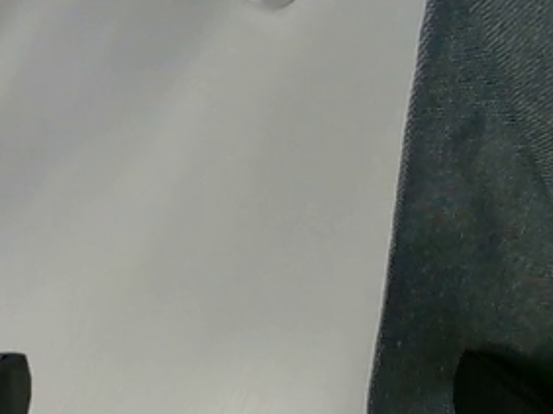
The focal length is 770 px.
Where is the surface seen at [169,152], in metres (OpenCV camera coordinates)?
(-0.067, -0.034, 0.485)

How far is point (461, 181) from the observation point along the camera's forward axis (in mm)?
117

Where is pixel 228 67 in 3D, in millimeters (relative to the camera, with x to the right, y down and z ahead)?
(-31, -87, 494)

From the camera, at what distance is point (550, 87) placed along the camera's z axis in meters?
0.108

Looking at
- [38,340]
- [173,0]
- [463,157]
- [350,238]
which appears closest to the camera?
[463,157]

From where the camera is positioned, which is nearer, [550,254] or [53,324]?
[550,254]

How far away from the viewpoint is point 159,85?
506mm

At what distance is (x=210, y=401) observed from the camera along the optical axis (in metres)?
0.417

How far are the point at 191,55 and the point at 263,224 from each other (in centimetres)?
13.3

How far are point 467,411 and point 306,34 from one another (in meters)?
0.374

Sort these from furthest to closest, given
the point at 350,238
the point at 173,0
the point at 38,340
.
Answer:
the point at 173,0 > the point at 38,340 > the point at 350,238

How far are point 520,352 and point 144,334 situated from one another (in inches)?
13.37

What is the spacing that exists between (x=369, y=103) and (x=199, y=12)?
14.1cm

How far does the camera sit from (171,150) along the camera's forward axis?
1.590ft

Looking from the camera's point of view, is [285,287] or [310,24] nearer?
[285,287]

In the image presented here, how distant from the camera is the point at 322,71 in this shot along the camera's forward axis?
0.470 meters

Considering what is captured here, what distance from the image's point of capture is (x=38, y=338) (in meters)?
0.467

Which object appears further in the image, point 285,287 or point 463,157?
point 285,287

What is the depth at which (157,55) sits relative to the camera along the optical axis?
51.5 centimetres

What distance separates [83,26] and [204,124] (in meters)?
0.134

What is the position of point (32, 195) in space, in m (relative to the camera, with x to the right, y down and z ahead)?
(-0.163, -0.008, 0.507)

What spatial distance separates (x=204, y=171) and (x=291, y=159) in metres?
0.055

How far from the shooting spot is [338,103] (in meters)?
0.459
